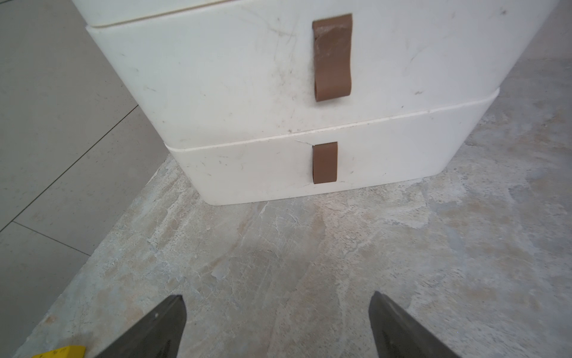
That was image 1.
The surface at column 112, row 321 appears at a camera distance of sixteen centimetres.
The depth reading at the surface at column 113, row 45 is ten centimetres.
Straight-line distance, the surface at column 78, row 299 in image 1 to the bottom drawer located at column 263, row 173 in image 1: nineteen centimetres.
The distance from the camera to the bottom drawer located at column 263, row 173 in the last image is eighteen centimetres.
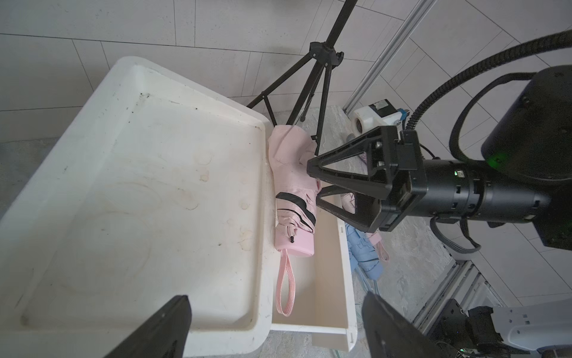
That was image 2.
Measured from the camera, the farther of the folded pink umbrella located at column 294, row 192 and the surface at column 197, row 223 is the folded pink umbrella located at column 294, row 192.
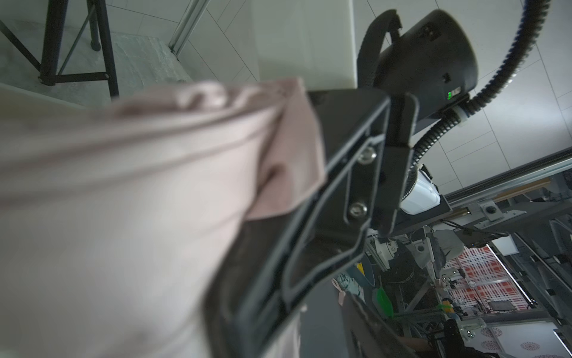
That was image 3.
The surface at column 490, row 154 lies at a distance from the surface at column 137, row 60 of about one hundred nine centimetres.
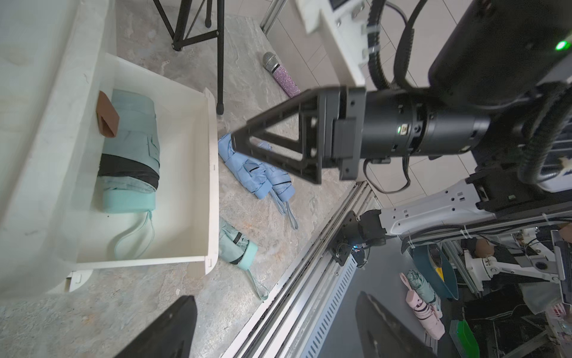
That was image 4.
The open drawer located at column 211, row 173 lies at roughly twenty-nine centimetres from the camera.
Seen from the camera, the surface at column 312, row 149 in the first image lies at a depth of sixteen centimetres.
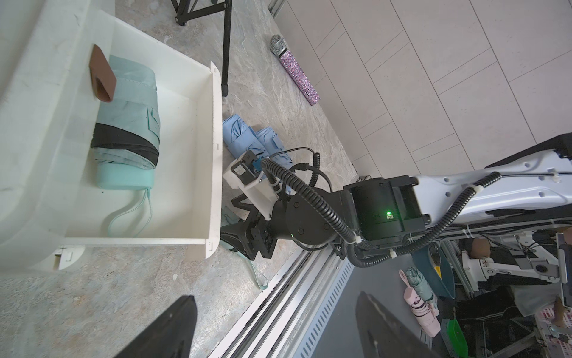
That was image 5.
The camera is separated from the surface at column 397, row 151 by seventy-three centimetres.
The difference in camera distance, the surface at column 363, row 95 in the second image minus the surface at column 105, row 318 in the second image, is seventy-two centimetres.
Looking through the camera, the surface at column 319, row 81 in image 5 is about eighty centimetres away.
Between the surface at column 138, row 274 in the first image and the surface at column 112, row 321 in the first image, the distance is three centimetres.
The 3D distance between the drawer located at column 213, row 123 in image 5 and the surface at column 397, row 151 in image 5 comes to seventy centimetres.
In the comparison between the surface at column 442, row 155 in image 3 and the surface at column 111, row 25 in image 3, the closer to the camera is the surface at column 111, row 25 in image 3.
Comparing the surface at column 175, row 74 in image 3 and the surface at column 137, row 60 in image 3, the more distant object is the surface at column 175, row 74 in image 3.
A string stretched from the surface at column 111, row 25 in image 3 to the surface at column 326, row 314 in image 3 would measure one hundred six centimetres.
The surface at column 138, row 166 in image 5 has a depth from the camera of twenty-four centimetres.
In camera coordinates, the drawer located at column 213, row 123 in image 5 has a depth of twenty-eight centimetres.
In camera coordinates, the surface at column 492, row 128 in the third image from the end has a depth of sixty centimetres.
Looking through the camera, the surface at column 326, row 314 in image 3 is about seventy-three centimetres away.
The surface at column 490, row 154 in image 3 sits sixty-three centimetres from the camera.
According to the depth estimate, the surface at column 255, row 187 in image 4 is forty-seven centimetres from the camera.
